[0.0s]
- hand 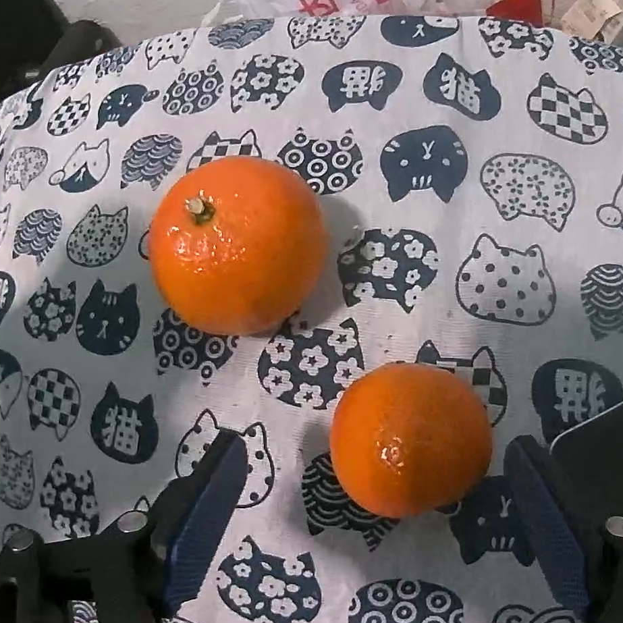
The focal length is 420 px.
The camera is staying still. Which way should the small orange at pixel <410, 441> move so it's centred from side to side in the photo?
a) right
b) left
b
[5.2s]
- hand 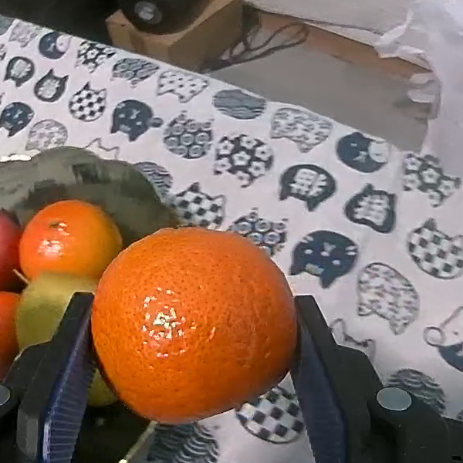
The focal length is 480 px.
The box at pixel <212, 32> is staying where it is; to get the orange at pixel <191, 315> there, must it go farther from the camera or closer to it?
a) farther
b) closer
a
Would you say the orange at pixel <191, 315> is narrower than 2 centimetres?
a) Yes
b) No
b
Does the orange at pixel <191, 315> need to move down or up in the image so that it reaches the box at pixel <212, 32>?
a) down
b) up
b
